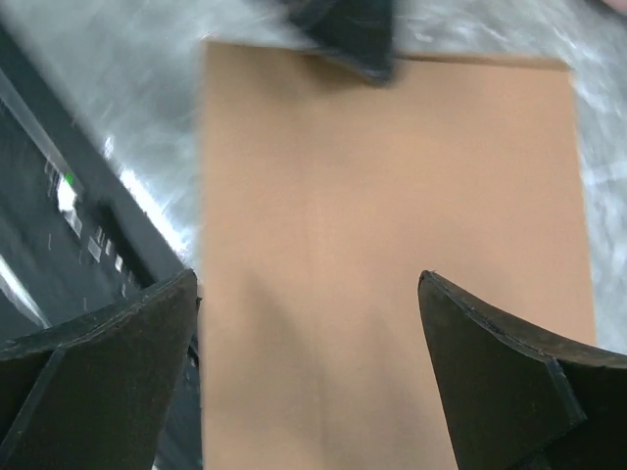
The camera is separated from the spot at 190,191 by 0.280 metres.
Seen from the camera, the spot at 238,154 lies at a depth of 0.209 metres.
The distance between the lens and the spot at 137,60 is 0.280 metres.
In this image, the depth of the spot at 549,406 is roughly 0.064 metres.
